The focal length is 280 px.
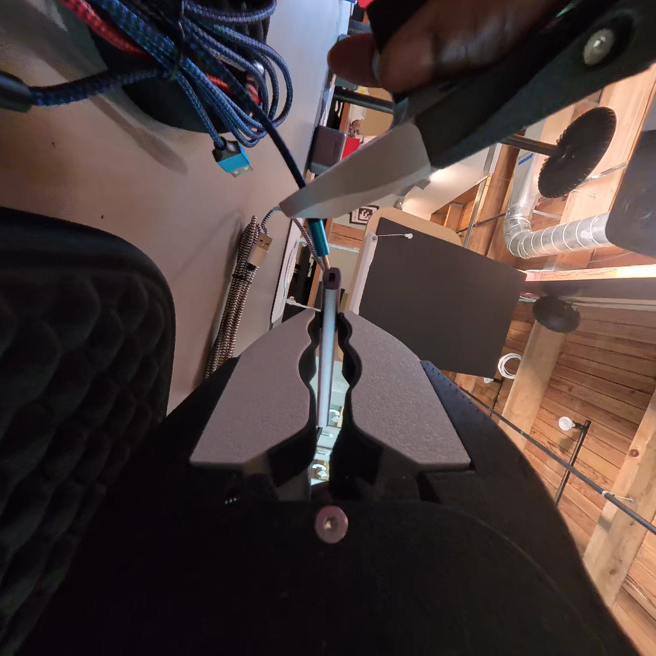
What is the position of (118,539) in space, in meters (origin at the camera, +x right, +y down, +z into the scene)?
(-0.038, 0.038, 0.051)

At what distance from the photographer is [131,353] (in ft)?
0.35

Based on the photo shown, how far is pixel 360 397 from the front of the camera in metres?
0.08

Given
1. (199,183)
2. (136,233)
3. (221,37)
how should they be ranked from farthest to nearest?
(199,183)
(136,233)
(221,37)

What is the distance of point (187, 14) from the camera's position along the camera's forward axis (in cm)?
8.0

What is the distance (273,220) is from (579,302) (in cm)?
343.4

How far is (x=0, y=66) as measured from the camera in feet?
0.22

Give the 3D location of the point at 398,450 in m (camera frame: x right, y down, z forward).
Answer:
(0.017, 0.029, 0.066)

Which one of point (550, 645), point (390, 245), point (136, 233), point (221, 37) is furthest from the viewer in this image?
point (390, 245)

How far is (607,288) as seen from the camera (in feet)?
5.98

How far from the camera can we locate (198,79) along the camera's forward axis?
9.2 centimetres

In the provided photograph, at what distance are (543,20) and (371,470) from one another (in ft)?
0.36

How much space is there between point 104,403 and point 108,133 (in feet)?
0.30

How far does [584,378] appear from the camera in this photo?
2.71 metres

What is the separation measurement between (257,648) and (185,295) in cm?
17.7

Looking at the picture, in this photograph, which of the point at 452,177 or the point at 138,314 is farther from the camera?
the point at 452,177

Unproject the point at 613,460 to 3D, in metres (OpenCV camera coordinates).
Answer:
(2.379, 1.101, 2.304)

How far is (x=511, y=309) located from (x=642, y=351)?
2.65 meters

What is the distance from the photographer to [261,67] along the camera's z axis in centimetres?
11.8

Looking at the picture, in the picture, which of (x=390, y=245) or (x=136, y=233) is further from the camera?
(x=390, y=245)

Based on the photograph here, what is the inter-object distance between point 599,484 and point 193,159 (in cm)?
355.2

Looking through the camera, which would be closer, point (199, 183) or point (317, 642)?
point (317, 642)

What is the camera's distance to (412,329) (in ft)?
2.07
